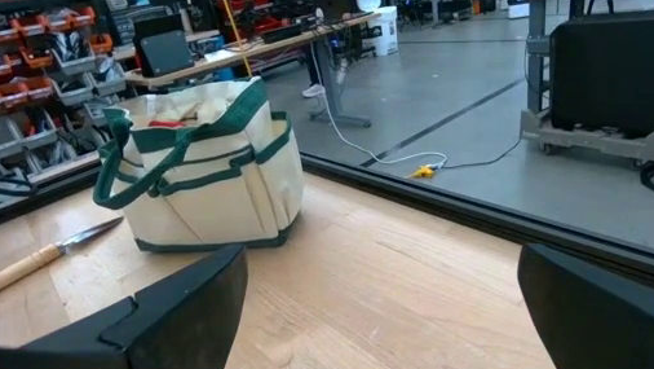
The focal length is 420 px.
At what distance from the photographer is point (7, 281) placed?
0.44m

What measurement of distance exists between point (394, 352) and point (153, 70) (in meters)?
2.25

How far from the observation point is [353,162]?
268.6 centimetres

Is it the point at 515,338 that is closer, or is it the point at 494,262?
the point at 515,338

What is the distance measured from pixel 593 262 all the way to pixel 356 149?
8.460ft

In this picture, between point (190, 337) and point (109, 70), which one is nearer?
point (190, 337)

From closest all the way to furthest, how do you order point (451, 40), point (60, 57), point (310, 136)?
point (60, 57) < point (310, 136) < point (451, 40)

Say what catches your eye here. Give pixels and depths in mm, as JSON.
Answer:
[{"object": "bag", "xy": [204, 166], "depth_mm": 353}, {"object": "trowel", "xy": [35, 262], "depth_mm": 462}]

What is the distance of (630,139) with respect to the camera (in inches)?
76.91

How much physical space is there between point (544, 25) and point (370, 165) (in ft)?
4.28

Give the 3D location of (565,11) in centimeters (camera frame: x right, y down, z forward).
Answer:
(148.8, -108.0, 254.9)

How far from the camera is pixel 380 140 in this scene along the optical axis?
2.93 metres

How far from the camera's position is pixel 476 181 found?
215.0 cm

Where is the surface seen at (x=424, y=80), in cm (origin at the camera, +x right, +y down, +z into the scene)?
(95.8, -101.0, 406.8)

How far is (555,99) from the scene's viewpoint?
7.138ft

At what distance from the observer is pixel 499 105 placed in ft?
10.12

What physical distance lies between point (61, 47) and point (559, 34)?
2.38 metres

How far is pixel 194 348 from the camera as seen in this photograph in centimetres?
7.9
